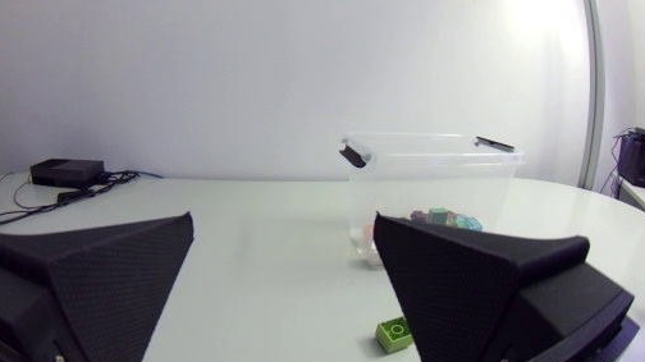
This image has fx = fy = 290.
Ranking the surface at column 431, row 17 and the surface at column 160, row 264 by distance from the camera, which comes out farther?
the surface at column 431, row 17
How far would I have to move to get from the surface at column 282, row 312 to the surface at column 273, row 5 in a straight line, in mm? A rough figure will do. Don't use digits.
seven hundred sixteen millimetres
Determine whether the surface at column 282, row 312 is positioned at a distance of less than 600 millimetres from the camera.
yes
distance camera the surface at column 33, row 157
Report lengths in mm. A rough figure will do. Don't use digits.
six hundred sixty-three millimetres
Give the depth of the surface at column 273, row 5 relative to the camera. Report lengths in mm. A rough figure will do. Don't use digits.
six hundred sixty-three millimetres
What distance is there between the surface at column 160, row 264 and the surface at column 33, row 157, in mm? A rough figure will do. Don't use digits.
one thousand one hundred fifty-eight millimetres
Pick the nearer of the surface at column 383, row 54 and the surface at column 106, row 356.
the surface at column 106, row 356
